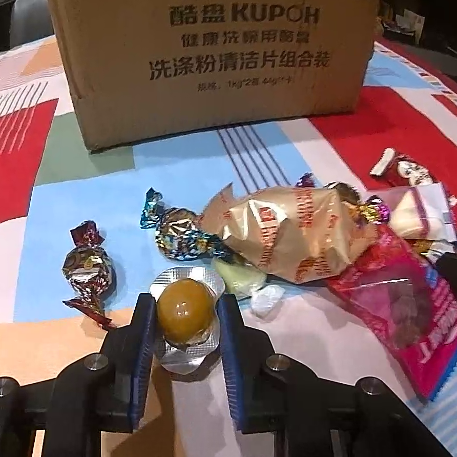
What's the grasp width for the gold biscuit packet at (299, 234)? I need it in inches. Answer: Around 1.6 in across.
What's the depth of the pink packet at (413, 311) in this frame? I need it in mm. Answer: 106 mm from the camera.
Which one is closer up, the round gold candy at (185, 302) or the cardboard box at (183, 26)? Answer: I'd say the round gold candy.
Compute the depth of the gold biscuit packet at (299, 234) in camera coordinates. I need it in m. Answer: It's about 0.120 m away.
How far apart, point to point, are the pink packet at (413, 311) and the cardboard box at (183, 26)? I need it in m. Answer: Approximately 0.192 m.
